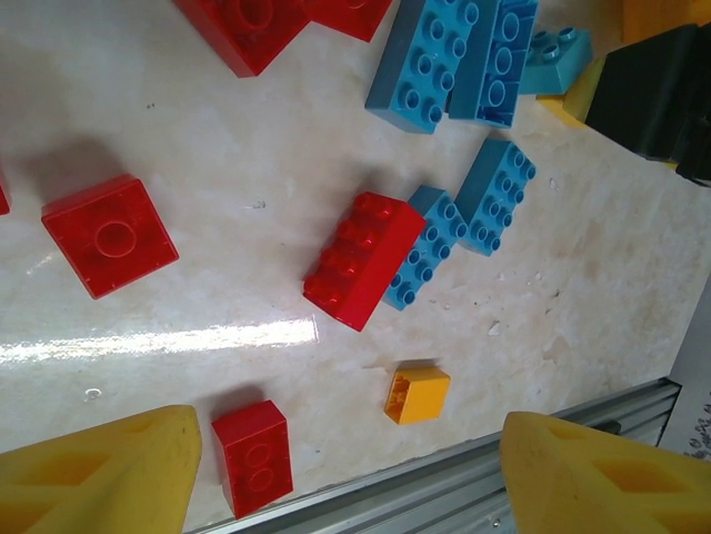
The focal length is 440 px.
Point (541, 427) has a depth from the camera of 0.080 m.
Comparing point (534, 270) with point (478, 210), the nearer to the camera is point (478, 210).
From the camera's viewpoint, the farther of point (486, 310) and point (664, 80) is point (486, 310).
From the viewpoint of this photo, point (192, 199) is 0.180 m away.
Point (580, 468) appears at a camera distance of 0.066 m.
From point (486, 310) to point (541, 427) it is 0.249 m.
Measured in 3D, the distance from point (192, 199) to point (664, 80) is 0.226 m.
